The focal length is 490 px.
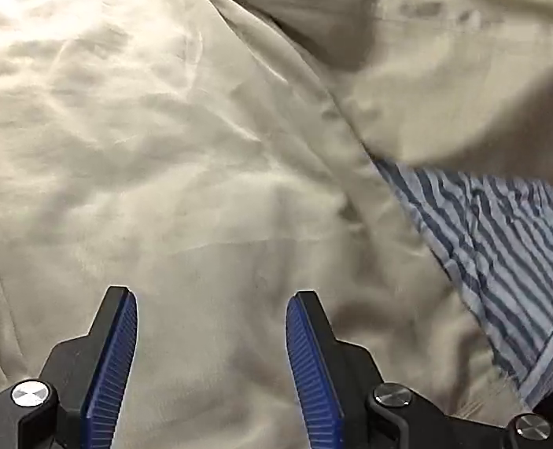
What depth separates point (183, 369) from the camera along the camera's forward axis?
0.750 feet

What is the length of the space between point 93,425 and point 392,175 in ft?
1.094

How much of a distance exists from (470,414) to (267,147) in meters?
0.230

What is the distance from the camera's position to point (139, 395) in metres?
0.213

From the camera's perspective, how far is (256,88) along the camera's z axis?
1.190 feet

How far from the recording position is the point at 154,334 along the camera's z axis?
0.233 meters

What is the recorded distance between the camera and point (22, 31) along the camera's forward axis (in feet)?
1.030

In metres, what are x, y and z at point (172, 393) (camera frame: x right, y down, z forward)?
(-0.048, 0.082, 0.220)

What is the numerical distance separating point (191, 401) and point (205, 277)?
0.070 m

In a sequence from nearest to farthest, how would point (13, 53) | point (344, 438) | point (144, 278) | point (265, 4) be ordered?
point (344, 438) → point (144, 278) → point (13, 53) → point (265, 4)

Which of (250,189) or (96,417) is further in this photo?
(250,189)

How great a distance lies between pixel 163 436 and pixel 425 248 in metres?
0.221

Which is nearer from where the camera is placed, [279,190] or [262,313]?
[262,313]

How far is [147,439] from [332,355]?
146 mm

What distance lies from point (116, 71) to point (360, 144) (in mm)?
195

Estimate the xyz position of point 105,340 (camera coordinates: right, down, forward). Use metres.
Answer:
(-0.034, 0.024, 0.093)

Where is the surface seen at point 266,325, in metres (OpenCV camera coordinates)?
(-0.005, 0.056, 0.265)

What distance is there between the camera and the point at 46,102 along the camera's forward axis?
28.7 centimetres

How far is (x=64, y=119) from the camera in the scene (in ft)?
0.940

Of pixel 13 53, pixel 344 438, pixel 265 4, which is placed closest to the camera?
pixel 344 438

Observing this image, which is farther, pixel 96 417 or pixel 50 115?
pixel 50 115

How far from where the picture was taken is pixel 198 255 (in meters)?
0.268

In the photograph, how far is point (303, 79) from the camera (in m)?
0.379
